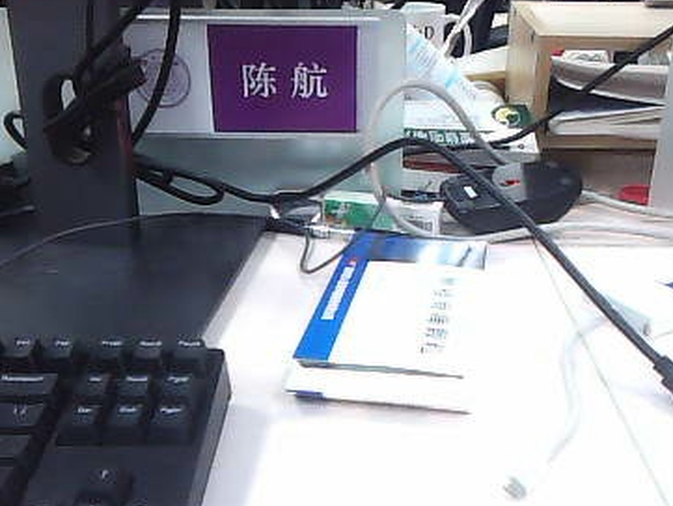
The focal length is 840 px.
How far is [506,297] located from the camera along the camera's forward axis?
1.800 feet

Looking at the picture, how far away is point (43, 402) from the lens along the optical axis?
36.8 centimetres

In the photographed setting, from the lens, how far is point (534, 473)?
379 millimetres

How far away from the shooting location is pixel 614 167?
70.5 centimetres

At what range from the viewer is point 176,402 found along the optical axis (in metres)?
0.371

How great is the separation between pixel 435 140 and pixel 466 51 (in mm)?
243

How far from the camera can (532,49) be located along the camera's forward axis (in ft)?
2.354

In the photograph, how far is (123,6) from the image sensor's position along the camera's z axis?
535 millimetres

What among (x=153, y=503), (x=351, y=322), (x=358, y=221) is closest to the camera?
(x=153, y=503)

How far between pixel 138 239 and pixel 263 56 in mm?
159

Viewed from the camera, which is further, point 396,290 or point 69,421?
point 396,290

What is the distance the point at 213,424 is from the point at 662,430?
21.8 centimetres

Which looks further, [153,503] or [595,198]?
[595,198]

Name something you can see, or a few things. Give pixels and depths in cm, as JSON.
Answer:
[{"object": "white booklet", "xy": [392, 322], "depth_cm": 47.0}]

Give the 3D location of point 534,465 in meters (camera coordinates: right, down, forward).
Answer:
(0.091, 0.098, 0.385)

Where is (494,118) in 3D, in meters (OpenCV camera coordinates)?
(0.132, -0.112, 0.709)

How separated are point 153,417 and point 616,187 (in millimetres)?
478

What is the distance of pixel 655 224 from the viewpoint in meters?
0.656
